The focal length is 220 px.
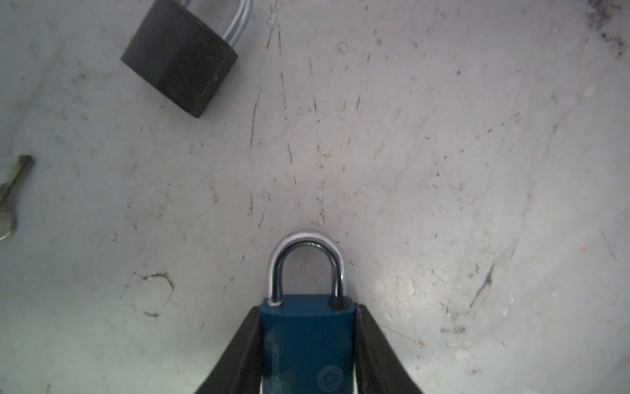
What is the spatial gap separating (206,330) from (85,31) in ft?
0.421

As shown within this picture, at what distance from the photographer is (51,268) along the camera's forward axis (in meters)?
0.099

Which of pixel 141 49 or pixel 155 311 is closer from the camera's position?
pixel 141 49

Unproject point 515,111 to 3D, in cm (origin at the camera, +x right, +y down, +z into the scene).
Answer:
(8.2, -3.1, 8.8)

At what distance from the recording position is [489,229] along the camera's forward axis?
3.64 inches

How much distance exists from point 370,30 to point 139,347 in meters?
0.162

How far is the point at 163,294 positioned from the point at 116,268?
23 millimetres

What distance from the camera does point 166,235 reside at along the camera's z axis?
3.80 inches

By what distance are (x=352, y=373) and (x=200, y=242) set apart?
78 millimetres

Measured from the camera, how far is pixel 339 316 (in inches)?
3.19

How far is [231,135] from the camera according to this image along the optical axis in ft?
0.301

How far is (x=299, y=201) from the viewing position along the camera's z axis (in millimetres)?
94

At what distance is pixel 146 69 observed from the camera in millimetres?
80

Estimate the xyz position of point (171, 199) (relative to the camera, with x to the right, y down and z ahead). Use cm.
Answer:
(-5.9, 0.2, 9.5)

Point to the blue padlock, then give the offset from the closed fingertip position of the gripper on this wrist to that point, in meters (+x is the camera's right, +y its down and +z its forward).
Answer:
(307, 340), offset (0.000, -0.002, -0.015)

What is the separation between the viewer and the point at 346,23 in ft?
0.286
